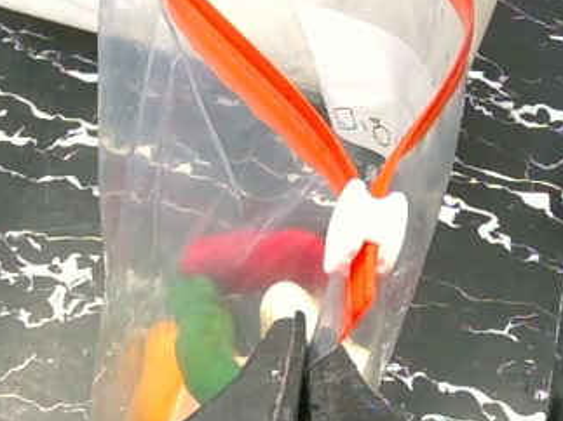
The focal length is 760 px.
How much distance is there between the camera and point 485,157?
0.492 meters

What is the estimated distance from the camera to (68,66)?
530mm

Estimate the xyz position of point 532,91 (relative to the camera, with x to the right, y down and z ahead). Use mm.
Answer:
(178, -84, 531)

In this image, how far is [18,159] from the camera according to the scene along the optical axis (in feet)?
1.570

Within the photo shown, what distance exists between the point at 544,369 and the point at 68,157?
1.021 feet

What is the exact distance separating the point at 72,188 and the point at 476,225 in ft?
0.811

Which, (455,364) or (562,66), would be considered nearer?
(455,364)

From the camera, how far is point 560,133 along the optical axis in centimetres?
50.7

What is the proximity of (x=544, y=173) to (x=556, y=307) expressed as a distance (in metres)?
0.102

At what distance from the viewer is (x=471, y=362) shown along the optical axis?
1.311 feet

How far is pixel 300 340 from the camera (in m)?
0.134

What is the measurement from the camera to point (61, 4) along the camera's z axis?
528mm

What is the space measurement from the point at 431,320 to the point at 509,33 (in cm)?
26.3

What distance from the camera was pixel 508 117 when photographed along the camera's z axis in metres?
0.514

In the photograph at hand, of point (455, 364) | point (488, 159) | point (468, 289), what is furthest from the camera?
point (488, 159)

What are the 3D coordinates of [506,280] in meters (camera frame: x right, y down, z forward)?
(0.131, 0.041, 0.432)

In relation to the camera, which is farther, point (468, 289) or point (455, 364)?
point (468, 289)
